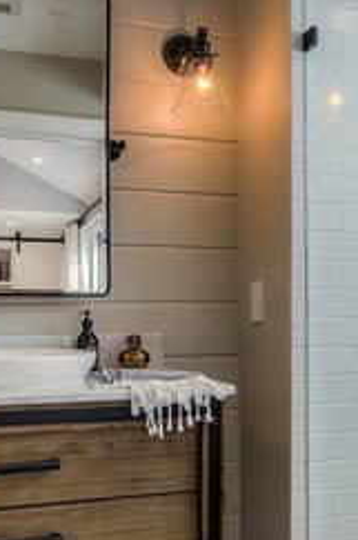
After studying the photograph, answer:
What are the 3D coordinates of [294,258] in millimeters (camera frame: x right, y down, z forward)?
(325, -24, 1819)

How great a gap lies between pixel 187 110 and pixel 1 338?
938mm

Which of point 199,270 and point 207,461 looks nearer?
point 207,461

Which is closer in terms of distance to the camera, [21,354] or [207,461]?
[207,461]

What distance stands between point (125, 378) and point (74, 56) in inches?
40.3

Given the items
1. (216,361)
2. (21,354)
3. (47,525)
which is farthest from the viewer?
(216,361)

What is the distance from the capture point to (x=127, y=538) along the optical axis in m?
1.41

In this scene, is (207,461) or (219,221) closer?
(207,461)

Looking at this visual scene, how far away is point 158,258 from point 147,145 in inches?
14.2

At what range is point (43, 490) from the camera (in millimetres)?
1367

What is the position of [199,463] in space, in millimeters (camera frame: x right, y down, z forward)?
(47, 456, 1477)

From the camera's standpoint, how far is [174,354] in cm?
209

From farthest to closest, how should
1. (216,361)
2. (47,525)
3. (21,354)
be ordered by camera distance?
(216,361) → (21,354) → (47,525)

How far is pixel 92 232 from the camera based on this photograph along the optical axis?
6.67 feet

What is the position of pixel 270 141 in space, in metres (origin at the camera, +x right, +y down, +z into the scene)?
(0.27, -0.37, 1.98)

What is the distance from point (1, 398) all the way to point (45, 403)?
0.09 meters

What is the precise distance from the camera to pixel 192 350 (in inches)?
83.2

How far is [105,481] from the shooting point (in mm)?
1408

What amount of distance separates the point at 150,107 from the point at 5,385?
1.11 m

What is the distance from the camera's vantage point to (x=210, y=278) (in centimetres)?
215

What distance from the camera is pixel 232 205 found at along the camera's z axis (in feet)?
7.21

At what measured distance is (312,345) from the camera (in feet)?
5.92

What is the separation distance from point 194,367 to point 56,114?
2.93ft
